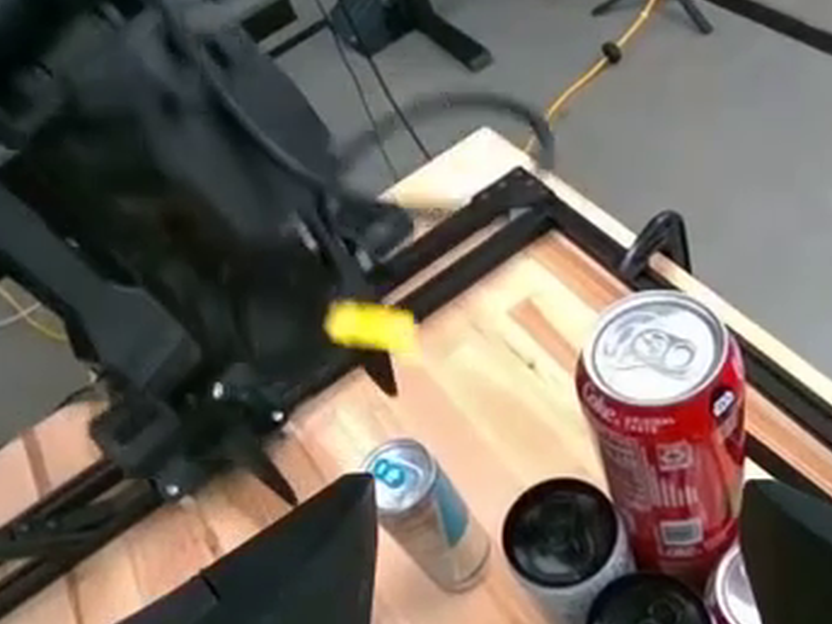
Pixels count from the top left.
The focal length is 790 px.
Question: In a per-half count of items, which half's total, right or left, does the lid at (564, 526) add to?
Answer: right

Question: To drag the lid toward the middle of the image, which side of it do you hold, right or left?
Answer: left

